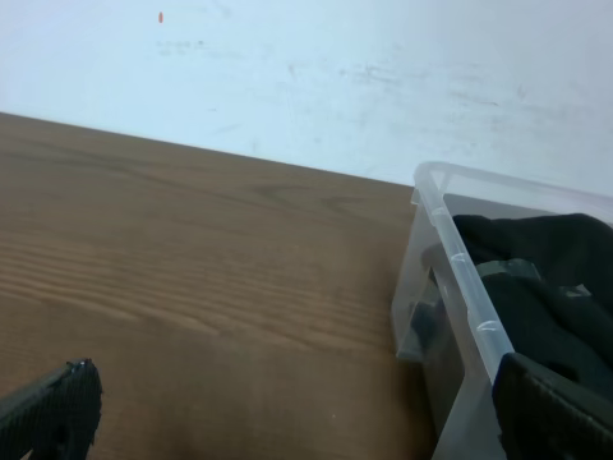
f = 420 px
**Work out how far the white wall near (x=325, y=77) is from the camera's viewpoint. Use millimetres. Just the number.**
542

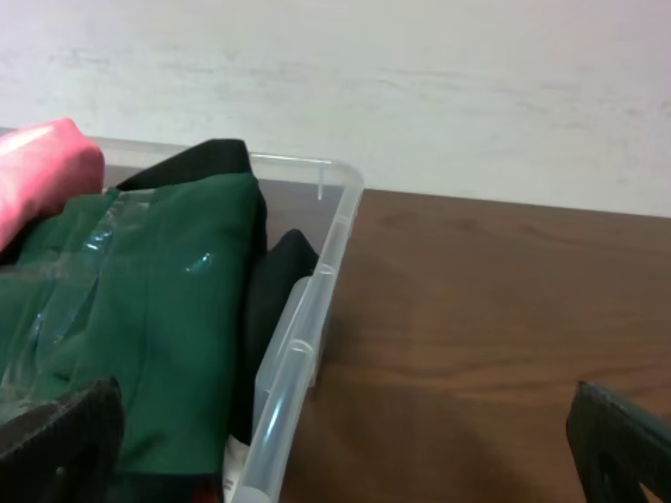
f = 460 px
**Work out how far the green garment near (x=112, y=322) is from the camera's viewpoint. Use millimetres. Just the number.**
176

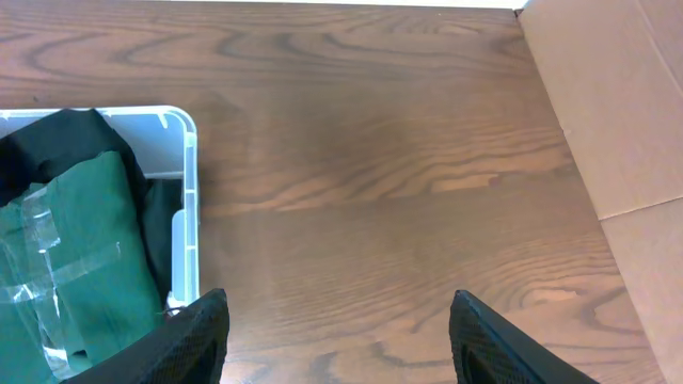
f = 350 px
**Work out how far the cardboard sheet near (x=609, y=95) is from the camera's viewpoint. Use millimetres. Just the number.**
514

